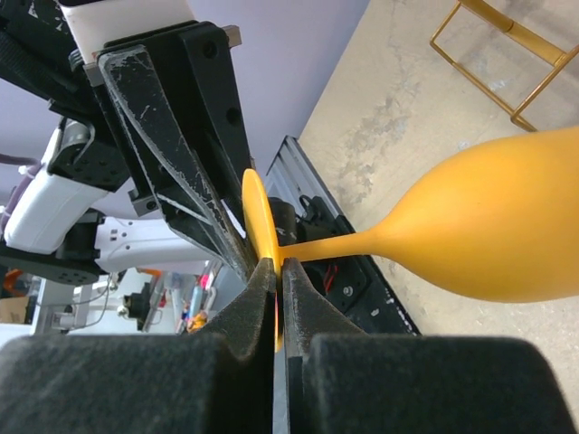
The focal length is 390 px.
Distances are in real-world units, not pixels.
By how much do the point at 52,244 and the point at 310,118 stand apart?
48.0 centimetres

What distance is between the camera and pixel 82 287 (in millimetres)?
1098

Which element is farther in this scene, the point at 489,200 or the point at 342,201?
the point at 342,201

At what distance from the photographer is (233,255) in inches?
7.30

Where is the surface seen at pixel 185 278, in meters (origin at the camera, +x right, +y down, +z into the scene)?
(-0.343, 0.203, 1.279)

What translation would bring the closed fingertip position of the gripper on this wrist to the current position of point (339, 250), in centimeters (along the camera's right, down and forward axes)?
(2.5, -0.4, 1.8)

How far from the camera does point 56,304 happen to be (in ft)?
3.479

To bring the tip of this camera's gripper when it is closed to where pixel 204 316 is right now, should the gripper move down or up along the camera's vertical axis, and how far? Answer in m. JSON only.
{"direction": "down", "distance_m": 0.214}

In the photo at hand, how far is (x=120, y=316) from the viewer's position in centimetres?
163.0

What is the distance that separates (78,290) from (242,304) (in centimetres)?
117.3

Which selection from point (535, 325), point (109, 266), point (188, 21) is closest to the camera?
point (188, 21)

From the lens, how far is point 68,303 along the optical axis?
1.082m

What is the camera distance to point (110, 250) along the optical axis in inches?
19.29

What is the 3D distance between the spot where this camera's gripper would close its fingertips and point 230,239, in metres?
0.043

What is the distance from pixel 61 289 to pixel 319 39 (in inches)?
36.62

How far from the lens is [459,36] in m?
0.467

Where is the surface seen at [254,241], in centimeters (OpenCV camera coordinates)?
(-1.5, 1.1, 16.9)

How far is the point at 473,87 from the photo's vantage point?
43.7cm

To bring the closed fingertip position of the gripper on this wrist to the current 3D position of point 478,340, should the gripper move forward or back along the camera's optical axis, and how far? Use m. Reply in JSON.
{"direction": "back", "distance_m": 0.116}

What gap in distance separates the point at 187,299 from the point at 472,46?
104.3cm

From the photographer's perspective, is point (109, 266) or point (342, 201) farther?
point (342, 201)

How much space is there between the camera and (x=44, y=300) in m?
1.037

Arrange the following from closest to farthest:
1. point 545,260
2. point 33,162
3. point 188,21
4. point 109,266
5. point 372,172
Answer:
point 545,260 < point 188,21 < point 33,162 < point 109,266 < point 372,172

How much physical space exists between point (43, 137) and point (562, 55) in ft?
2.362

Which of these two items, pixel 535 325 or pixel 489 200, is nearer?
pixel 489 200

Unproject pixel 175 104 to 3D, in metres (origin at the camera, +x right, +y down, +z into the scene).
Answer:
(-0.057, -0.056, 0.194)

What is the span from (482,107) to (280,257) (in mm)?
365
